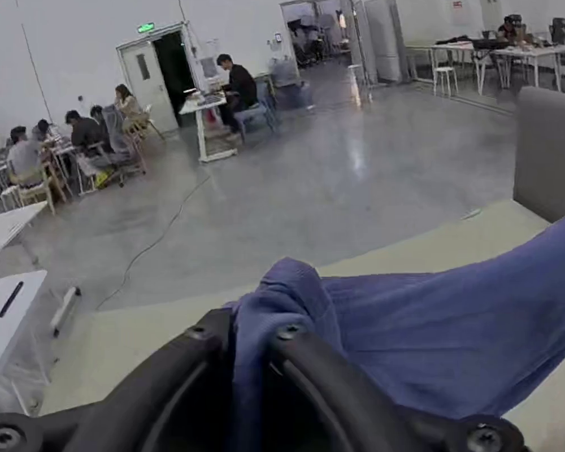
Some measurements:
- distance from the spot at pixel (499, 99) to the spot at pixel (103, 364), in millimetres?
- 5584 mm.
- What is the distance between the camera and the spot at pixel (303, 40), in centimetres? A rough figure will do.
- 628 cm.
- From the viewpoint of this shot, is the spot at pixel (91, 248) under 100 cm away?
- No.
